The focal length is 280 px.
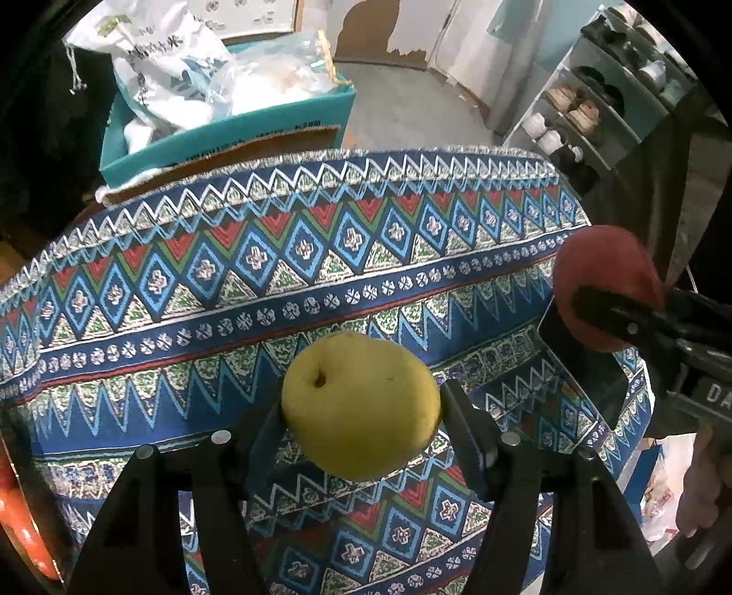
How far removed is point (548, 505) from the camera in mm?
148

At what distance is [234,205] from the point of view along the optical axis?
0.174m

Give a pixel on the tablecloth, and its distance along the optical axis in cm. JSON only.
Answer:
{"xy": [229, 284], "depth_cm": 17.0}

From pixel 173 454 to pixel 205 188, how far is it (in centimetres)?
17.8

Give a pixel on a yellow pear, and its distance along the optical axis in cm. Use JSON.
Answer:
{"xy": [360, 405], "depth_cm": 8.3}

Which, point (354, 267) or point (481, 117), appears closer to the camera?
point (354, 267)

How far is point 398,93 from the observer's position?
99.2cm

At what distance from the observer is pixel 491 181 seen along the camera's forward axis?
0.825 ft

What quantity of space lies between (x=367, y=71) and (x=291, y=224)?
1417 mm

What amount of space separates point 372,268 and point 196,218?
0.135m

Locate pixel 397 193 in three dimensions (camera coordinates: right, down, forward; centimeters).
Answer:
(2.7, -9.4, 21.3)

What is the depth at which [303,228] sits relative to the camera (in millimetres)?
192

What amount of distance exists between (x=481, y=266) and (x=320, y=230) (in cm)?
13.9

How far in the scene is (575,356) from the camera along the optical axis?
0.207 metres

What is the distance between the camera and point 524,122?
2.421 feet

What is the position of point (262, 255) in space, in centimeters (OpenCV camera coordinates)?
(-7.0, -3.6, 18.1)

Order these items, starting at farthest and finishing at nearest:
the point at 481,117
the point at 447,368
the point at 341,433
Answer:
1. the point at 481,117
2. the point at 447,368
3. the point at 341,433

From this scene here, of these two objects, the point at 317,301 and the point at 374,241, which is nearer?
the point at 317,301

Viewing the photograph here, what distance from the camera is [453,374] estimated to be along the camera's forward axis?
0.633 feet
